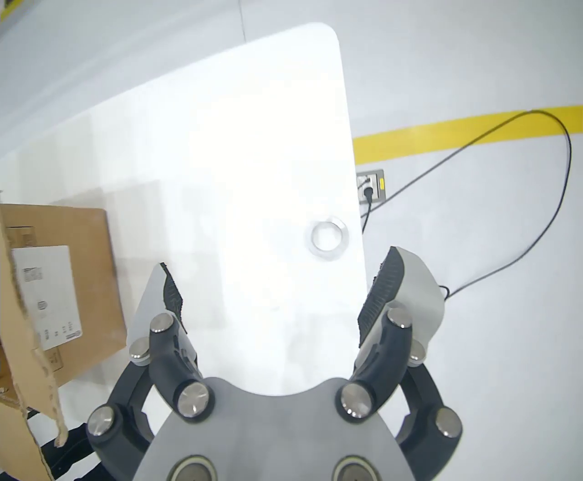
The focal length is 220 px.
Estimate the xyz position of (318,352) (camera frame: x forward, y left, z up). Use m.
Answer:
(0.287, -0.037, -0.152)

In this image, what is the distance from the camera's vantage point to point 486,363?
77.3cm

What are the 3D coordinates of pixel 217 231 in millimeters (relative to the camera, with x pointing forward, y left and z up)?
(299, 98, 6)

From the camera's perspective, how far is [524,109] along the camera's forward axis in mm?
672

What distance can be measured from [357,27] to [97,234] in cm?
103.7

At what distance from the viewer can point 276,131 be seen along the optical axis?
267mm

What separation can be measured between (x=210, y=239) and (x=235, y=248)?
39mm

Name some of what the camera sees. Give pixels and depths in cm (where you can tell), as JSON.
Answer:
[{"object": "floor socket", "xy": [373, 185], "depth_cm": 82.2}, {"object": "tape ring", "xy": [328, 235]}, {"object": "black cable", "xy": [493, 130]}]

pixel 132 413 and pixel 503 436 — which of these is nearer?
pixel 132 413

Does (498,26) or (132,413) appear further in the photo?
(498,26)

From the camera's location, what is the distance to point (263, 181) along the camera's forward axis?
0.911ft

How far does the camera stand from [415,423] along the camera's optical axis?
0.067 metres

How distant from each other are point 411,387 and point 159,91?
403 mm

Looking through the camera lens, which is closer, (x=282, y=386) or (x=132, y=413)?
(x=132, y=413)

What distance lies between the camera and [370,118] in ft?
2.586

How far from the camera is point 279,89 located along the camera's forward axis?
26.1cm

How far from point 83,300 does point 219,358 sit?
203 millimetres

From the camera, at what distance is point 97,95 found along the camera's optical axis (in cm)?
102.2
